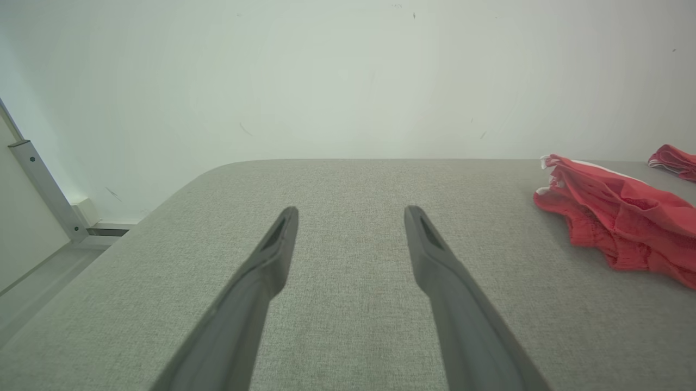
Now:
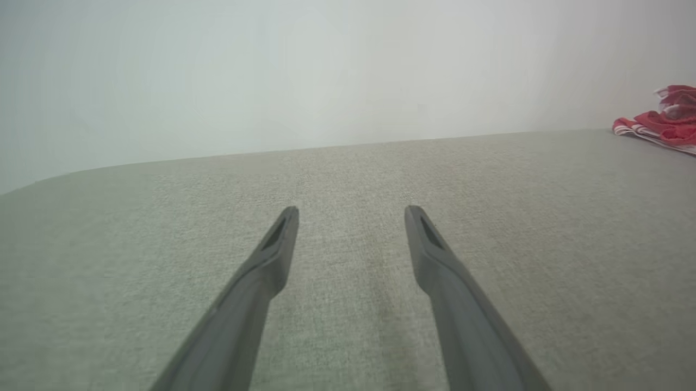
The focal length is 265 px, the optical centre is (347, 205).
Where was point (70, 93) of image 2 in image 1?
[242, 110]
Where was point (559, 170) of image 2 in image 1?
hidden
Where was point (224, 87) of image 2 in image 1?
[339, 113]
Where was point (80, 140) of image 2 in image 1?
[240, 141]
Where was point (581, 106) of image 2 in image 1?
[637, 140]
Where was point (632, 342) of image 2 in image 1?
[577, 262]
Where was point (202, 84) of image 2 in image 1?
[325, 110]
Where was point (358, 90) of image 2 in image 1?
[434, 119]
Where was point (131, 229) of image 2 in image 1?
[310, 190]
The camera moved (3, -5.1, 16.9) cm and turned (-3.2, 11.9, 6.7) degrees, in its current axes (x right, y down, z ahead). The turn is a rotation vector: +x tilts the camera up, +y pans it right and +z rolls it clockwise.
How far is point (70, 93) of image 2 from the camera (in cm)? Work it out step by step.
Match in image 1: (242, 110)
Lens distortion: too large to triangulate
Depth ≈ 39.4 cm
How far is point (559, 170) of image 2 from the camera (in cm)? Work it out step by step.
Match in image 1: hidden, so can't triangulate
Depth ≈ 27.3 cm
